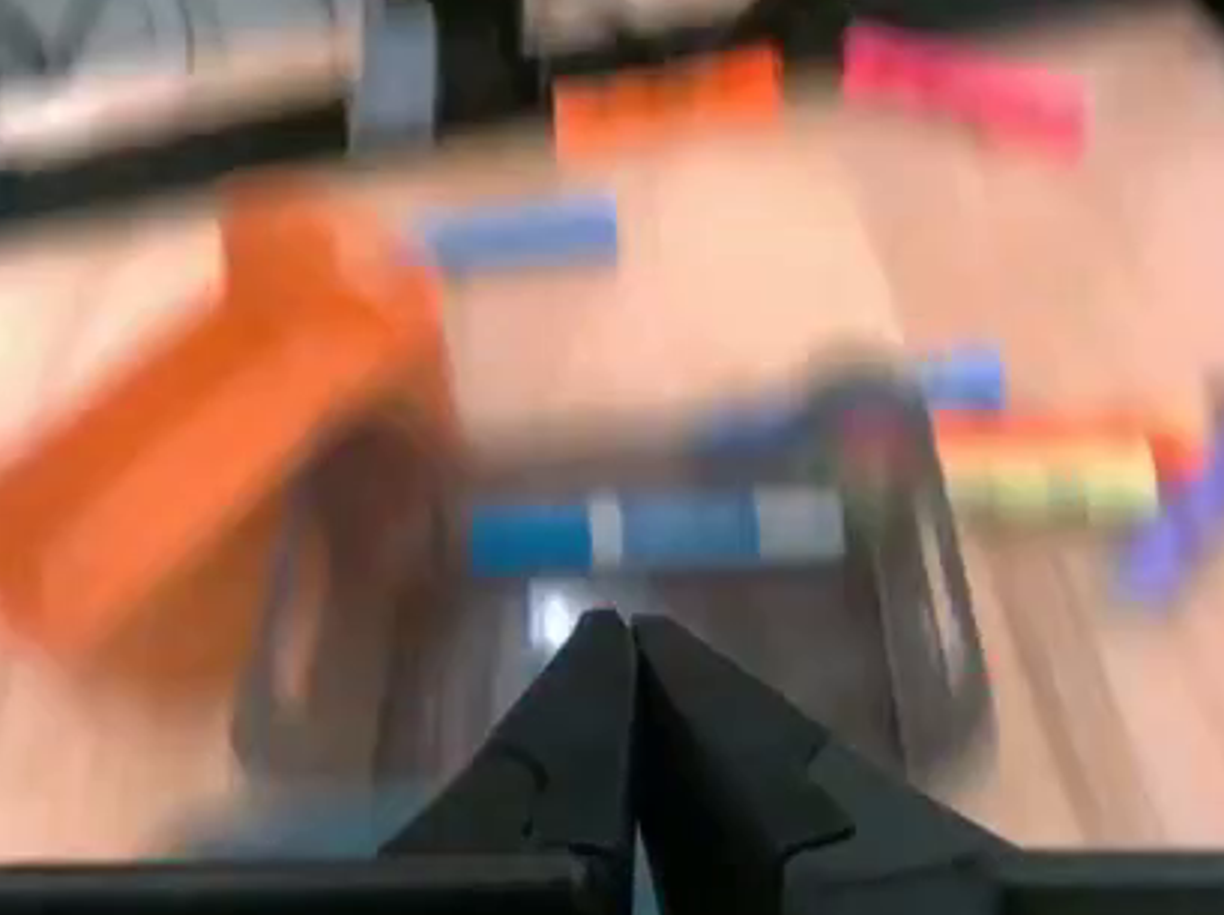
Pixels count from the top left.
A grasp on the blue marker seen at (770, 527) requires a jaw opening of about 3 centimetres.
